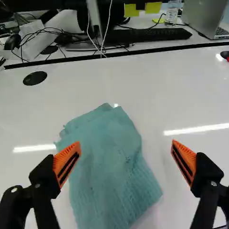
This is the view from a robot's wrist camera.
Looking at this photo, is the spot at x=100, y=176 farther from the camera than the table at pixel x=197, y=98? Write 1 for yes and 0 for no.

0

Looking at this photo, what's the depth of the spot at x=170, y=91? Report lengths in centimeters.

36.2 centimeters

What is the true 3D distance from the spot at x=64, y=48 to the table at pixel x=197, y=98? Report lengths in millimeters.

641 millimeters

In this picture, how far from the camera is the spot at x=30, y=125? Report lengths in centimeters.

32.8 centimeters

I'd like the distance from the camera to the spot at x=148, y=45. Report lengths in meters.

0.559 meters

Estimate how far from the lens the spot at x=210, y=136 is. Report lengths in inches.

10.0 inches

